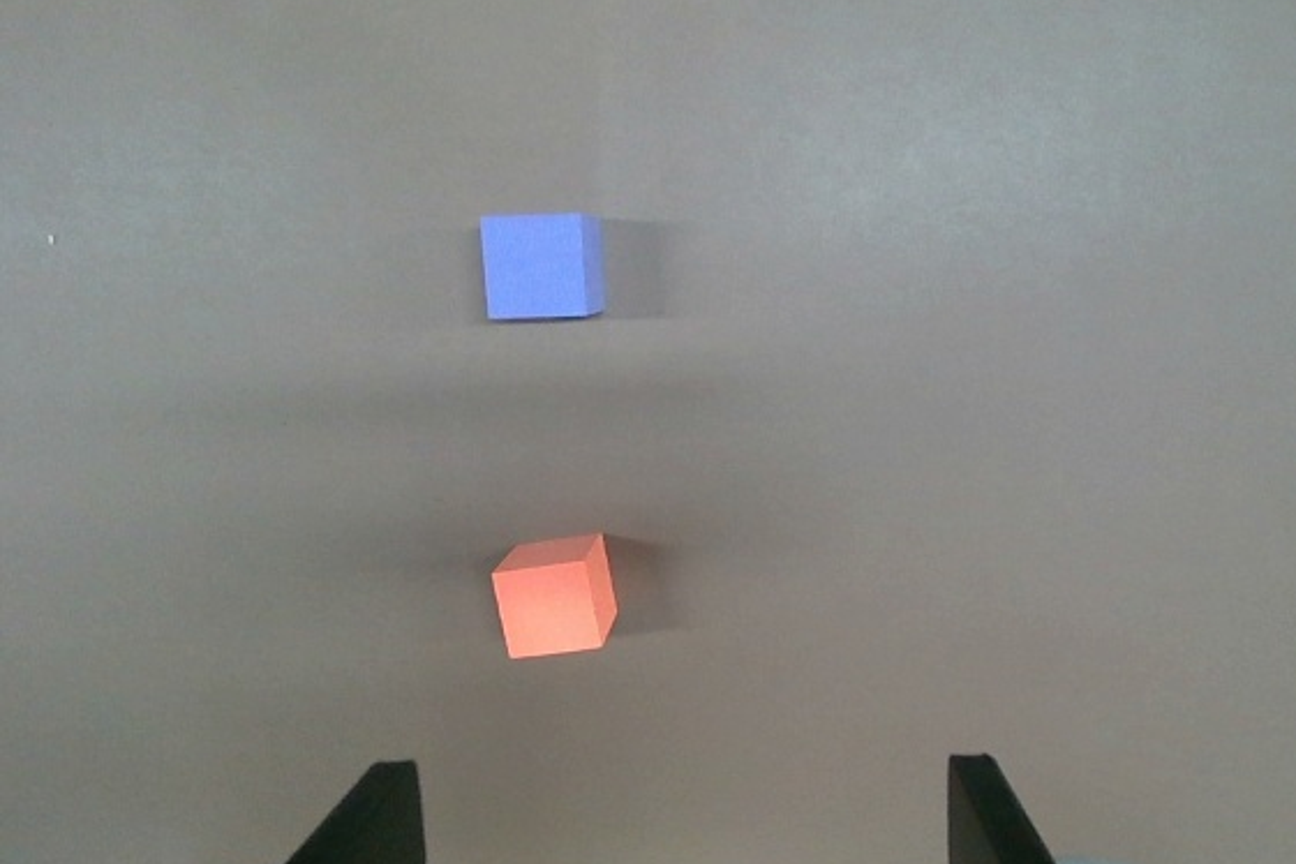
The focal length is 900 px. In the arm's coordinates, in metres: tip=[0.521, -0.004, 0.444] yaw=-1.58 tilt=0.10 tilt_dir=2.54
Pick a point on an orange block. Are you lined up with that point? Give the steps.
Orange block: pixel (555, 594)
Where the gripper would land: (759, 403)
Offset right in the image ~ -0.130 m
Offset up in the image ~ -0.113 m
Image right, in the arm's axes = (cos(yaw), sin(yaw)) = (cos(-1.58), sin(-1.58)) = (-0.009, -1.000)
Image up, in the arm's axes = (-sin(yaw), cos(yaw)) = (1.000, -0.009)
Move = offset right * image right + offset up * image up = -0.130 * (-0.009, -1.000) + (-0.113) * (1.000, -0.009) = (-0.112, 0.131) m
Target = tip + move = (0.521, -0.004) + (-0.112, 0.131) = (0.409, 0.127) m
Length of the move = sqrt((-0.112)**2 + 0.131**2) = 0.172 m
Lined up (within 0.02 m)? 0.172 >= 0.02, so no
